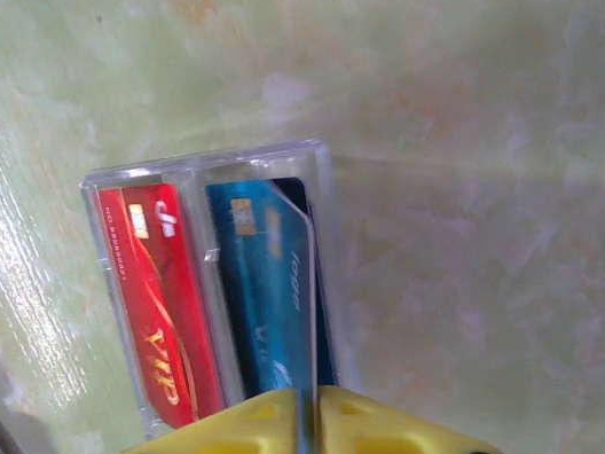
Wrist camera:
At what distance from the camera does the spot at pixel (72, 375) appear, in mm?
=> Somewhere near 179 millimetres.
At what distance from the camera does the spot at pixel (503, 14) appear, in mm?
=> Somewhere near 164 millimetres.
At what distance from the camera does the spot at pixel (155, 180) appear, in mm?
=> Somewhere near 133 millimetres.
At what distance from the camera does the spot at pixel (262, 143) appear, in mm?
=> Somewhere near 167 millimetres.
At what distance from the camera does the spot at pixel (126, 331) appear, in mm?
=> Somewhere near 176 millimetres.
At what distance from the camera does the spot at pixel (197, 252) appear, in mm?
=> Somewhere near 124 millimetres.
